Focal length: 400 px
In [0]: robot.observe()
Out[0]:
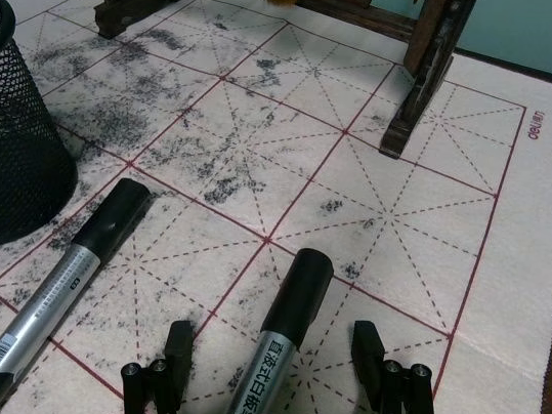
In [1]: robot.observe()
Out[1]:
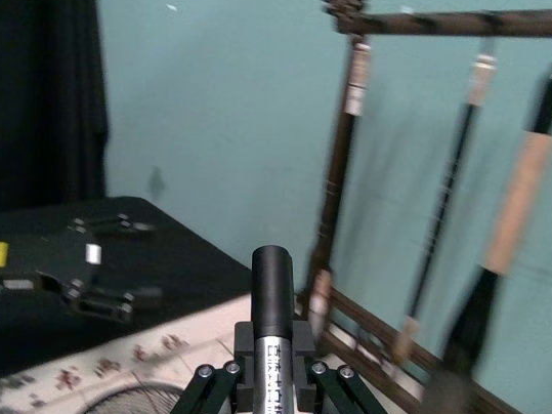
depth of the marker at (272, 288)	167 mm.
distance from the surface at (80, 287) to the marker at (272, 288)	209 mm.
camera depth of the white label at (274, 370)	150 mm.
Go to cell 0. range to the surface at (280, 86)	294 mm.
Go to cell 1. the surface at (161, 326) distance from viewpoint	456 mm.
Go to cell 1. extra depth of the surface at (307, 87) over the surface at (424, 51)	107 mm.
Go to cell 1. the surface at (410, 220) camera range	422 mm.
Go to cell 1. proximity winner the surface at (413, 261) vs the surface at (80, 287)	The surface at (80, 287).
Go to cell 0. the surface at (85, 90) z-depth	282 mm.
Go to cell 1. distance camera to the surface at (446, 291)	403 mm.
